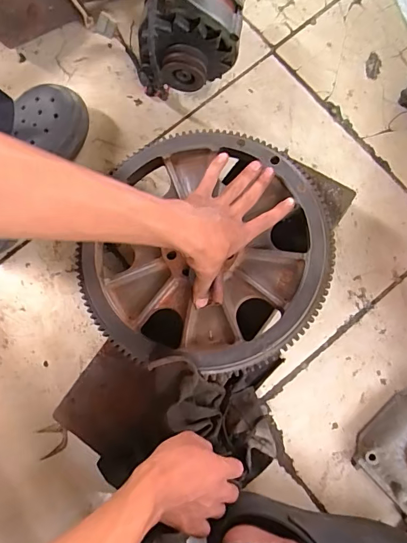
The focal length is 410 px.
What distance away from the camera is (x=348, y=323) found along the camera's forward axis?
607 millimetres

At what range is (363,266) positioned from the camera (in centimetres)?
62.5

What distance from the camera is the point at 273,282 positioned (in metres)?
0.507

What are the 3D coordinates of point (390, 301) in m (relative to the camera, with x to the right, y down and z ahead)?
(0.277, 0.044, 0.613)

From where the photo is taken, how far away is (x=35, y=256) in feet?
2.030

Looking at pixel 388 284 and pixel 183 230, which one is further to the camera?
pixel 388 284

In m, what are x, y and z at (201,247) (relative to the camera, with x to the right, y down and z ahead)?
(-0.002, -0.023, 0.396)

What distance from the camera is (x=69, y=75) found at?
675mm

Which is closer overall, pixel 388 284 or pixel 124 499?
pixel 124 499

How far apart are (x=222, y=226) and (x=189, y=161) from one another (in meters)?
0.173

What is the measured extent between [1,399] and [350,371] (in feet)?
1.638

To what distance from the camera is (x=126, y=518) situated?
340mm

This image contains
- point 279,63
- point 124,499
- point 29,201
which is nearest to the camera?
point 29,201

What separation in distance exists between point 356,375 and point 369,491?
6.01 inches

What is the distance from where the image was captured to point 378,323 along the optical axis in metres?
0.607

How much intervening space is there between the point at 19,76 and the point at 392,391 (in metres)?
0.752

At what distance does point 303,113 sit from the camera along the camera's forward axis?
2.189ft

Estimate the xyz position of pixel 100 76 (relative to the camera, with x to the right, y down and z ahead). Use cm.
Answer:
(-16.9, -32.0, 68.0)

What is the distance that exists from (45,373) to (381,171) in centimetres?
59.2

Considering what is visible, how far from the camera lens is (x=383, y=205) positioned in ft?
2.113

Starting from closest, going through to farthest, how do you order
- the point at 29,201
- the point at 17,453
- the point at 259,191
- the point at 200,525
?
the point at 29,201
the point at 200,525
the point at 259,191
the point at 17,453

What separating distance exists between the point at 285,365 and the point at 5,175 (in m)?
0.451
